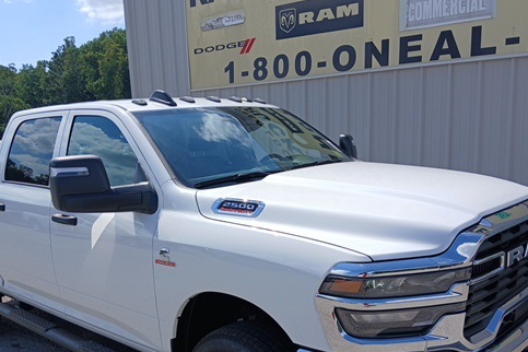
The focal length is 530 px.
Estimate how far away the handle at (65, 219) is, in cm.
336.8
